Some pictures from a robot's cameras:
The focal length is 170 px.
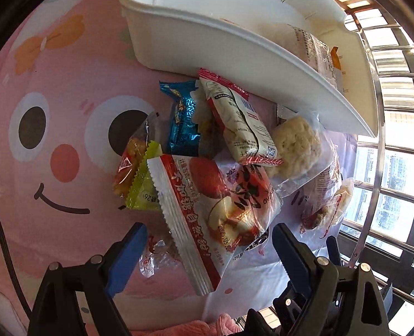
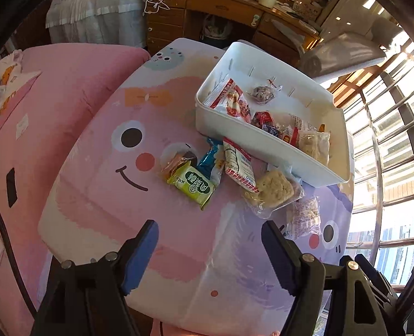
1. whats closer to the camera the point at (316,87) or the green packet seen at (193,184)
green packet seen at (193,184)
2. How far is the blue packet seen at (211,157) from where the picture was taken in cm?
28
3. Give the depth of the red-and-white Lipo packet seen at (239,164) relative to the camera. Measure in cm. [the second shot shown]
25
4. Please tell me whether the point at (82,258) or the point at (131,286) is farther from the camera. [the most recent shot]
point at (82,258)
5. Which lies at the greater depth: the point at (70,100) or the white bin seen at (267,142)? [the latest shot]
point at (70,100)
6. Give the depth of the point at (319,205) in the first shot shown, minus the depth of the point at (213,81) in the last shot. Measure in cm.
-8
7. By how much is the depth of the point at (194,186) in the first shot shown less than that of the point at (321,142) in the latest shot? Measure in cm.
14
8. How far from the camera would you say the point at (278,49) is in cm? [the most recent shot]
79
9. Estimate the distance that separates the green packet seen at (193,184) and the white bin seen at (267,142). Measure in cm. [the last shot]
13
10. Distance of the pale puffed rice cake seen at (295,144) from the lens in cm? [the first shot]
17
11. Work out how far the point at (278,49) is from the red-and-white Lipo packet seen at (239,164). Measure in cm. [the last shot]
98
